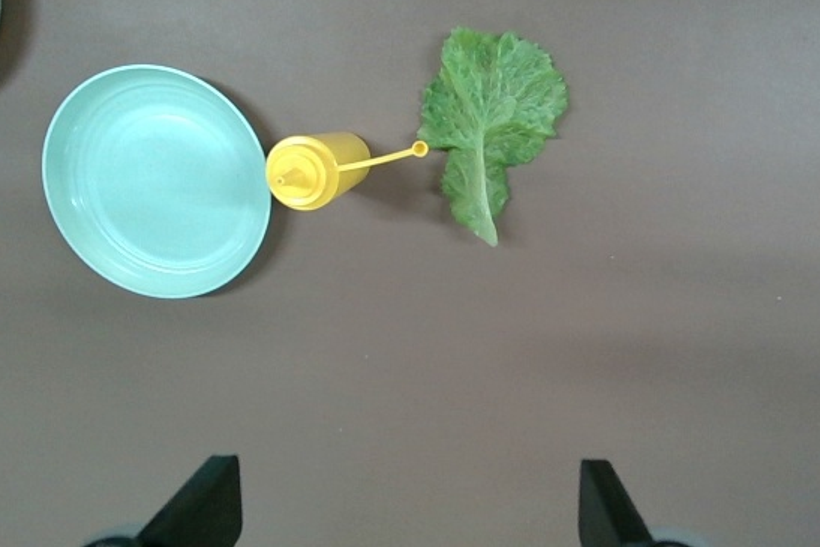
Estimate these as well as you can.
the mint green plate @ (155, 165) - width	7.8 inches.
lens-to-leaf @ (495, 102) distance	18.5 inches.
